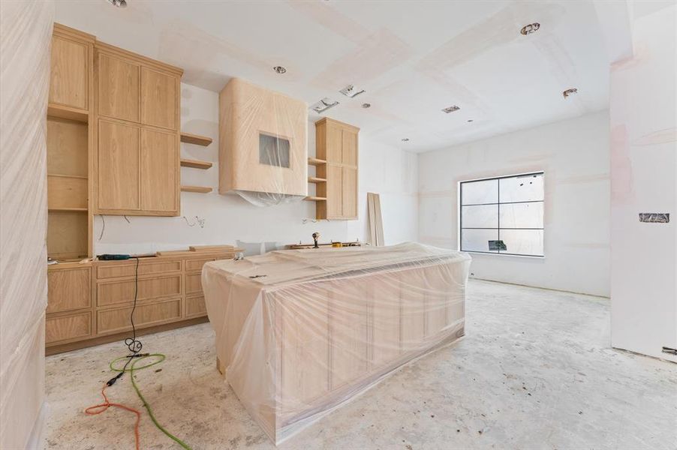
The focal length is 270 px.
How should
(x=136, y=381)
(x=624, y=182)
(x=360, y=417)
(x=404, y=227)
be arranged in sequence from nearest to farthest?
(x=360, y=417) → (x=136, y=381) → (x=624, y=182) → (x=404, y=227)

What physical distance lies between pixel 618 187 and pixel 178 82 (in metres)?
4.77

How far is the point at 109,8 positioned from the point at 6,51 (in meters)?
2.32

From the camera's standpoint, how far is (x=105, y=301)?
104 inches

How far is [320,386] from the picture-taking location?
1.62 m

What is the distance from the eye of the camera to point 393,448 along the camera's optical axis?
140 centimetres

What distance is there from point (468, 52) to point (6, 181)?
3.60 metres

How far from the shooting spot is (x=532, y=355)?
240cm

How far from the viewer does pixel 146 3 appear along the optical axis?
2.25 m

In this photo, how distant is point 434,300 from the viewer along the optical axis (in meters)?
2.41

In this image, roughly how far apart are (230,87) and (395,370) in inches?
143

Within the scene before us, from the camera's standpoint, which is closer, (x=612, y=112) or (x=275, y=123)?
(x=612, y=112)

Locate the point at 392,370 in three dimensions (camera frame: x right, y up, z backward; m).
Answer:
(0.41, -1.12, -2.09)

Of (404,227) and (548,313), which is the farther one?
(404,227)

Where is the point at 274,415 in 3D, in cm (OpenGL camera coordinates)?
(-34, -101, -144)

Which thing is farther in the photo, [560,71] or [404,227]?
[404,227]

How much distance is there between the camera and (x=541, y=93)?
3.76m

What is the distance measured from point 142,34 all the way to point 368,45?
2.21m

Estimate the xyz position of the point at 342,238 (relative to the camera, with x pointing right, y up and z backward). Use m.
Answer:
(0.08, -0.27, -5.31)

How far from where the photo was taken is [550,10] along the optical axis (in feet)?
7.64

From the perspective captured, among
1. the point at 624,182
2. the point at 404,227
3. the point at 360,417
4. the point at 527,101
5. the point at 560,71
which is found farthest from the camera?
the point at 404,227

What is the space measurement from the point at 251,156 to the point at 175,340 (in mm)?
2259

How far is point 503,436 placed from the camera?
1.48 m
